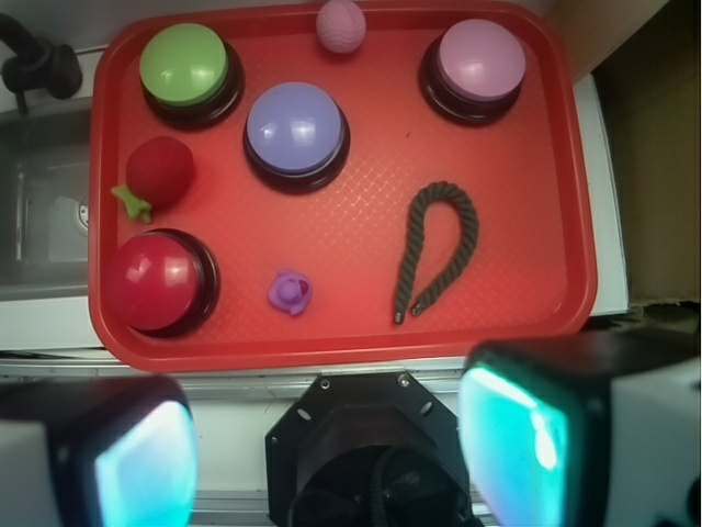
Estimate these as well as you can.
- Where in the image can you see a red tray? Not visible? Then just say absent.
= 351,329
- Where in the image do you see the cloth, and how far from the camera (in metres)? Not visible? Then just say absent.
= absent
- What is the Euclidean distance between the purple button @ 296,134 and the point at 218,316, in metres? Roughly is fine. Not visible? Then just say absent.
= 0.15
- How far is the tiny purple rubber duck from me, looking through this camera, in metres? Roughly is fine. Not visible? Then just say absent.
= 0.27
